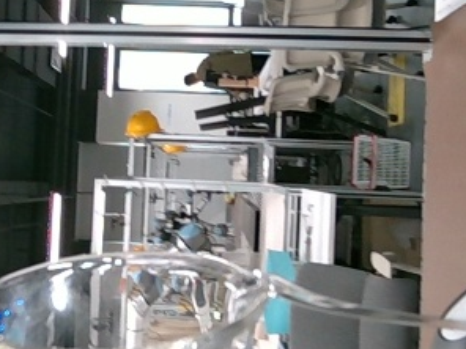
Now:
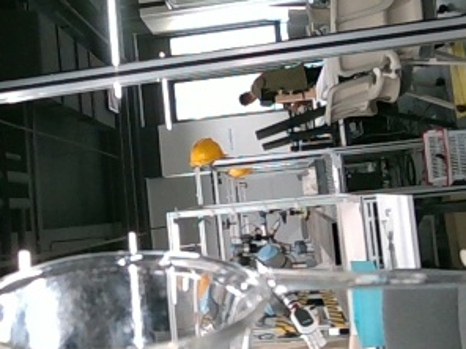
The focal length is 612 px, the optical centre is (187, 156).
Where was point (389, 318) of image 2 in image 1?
[297, 308]
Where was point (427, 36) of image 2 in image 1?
[373, 44]
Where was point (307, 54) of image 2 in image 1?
[257, 42]
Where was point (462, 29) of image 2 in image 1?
[406, 42]
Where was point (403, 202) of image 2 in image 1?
[326, 199]
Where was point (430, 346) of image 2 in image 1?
[330, 339]
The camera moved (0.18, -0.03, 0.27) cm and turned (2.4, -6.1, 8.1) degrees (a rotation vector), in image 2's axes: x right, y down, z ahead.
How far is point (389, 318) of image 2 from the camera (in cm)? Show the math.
Match in image 1: (297, 308)
Lens distortion: small
With the camera's turn undone = (297, 308) rotated by (-2.4, 6.1, -8.1) degrees = (390, 318)
Parallax in x = 390 - 389 = 1 px, too small to triangulate
Depth by eye ≈ 209.1 cm
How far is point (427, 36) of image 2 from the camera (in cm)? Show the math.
Match in image 1: (373, 44)
Lens distortion: small
With the camera's turn undone = (373, 44) rotated by (-2.4, 6.1, -8.1) degrees = (428, 36)
Parallax in x = 428 - 427 = 1 px, too small to triangulate
Depth by eye ≈ 116.8 cm
